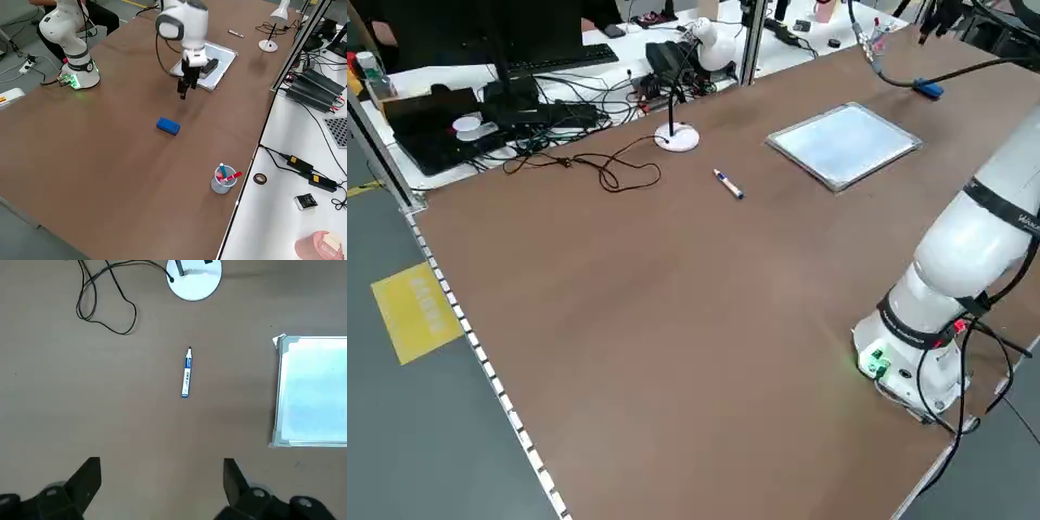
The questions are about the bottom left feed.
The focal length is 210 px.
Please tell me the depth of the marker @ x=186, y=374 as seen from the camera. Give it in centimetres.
56.2 cm
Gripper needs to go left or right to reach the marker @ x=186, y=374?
right
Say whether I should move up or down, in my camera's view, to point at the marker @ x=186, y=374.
up
